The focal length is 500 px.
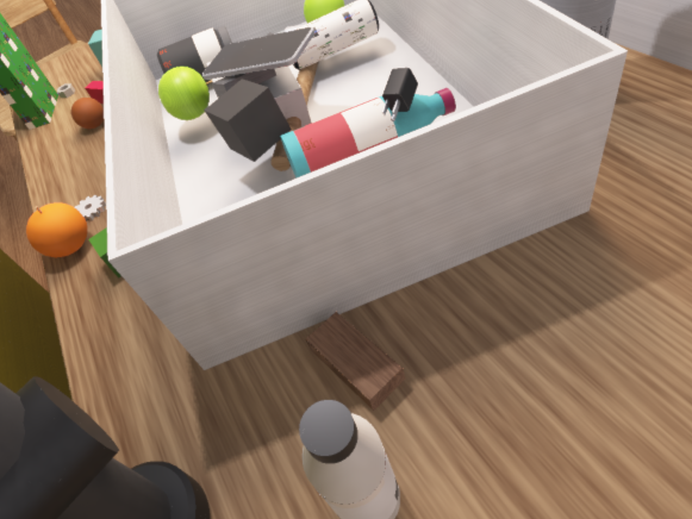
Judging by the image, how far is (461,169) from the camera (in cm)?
39.9

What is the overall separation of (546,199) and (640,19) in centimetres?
32.5

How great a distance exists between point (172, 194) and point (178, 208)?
0.019m

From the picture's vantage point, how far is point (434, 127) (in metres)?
0.360

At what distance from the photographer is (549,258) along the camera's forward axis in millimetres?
477

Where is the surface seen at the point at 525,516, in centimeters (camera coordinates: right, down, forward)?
(12.0, 17.2, 35.6)

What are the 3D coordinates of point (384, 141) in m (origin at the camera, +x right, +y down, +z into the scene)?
(0.042, -0.132, 0.559)

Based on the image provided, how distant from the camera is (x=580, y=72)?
0.370 metres

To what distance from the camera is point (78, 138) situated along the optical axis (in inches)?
30.75

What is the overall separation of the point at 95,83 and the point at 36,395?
0.727m

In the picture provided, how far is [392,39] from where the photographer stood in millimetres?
769

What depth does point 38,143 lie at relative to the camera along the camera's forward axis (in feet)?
2.615

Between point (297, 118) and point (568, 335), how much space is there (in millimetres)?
415

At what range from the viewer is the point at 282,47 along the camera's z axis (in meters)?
0.584

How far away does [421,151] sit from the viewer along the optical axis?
37.1cm

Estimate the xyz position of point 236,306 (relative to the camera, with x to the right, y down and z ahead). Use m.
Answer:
(-0.093, 0.040, 0.422)
